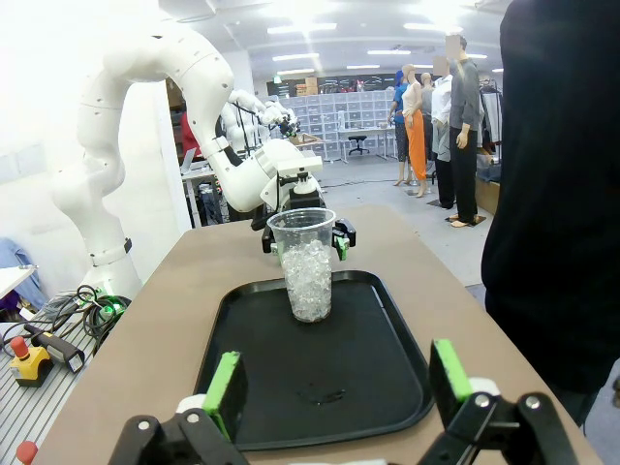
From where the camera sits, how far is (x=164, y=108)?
1.77 metres

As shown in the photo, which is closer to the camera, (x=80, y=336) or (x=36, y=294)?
(x=80, y=336)

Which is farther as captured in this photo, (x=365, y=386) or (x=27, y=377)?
(x=27, y=377)

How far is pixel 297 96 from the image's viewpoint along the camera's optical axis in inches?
218.89

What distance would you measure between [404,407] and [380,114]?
6.10 m

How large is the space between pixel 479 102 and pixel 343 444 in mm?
3117

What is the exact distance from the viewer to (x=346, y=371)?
37.5cm

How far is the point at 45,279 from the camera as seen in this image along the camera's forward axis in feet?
6.47

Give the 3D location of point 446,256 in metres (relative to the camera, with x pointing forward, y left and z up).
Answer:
(2.629, -1.121, -0.097)

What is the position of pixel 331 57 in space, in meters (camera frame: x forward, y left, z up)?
(5.316, -0.470, 3.095)

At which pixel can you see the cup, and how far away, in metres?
[310,266], 0.447 metres

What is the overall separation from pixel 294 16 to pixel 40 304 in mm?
4597

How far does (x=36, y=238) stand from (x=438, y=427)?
2.48m

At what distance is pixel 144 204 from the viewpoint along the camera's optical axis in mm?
1848

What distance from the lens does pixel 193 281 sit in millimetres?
668

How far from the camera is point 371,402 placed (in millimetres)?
326

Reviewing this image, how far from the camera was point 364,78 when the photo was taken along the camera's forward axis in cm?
549.6

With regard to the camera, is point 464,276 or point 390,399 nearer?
point 390,399
